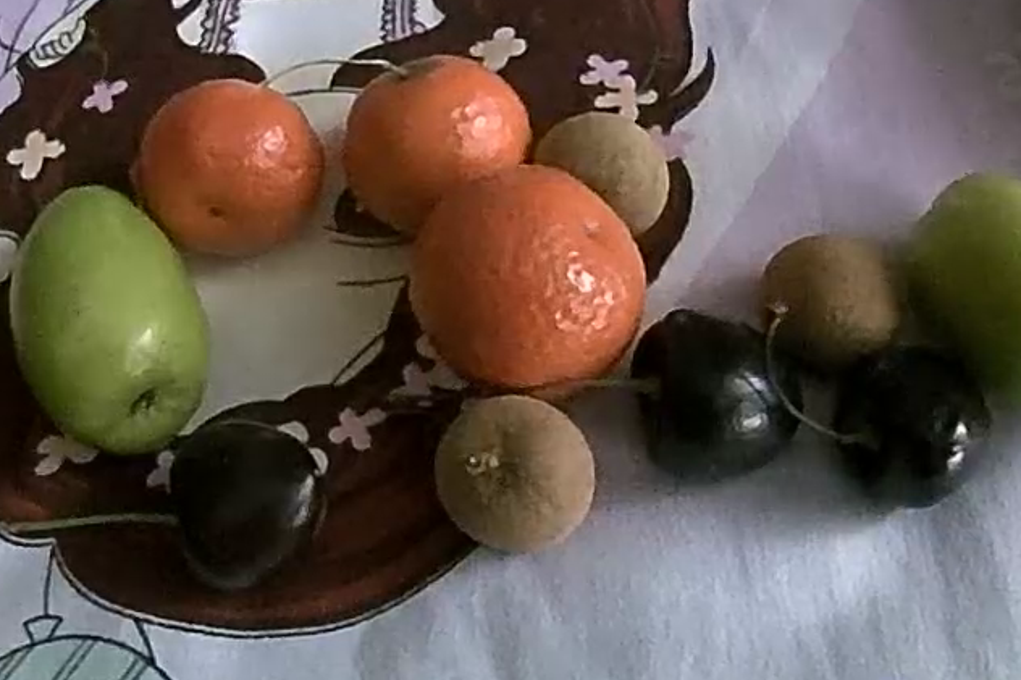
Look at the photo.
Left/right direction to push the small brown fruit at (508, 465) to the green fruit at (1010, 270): right.
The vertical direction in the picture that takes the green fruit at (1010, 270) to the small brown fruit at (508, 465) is down.
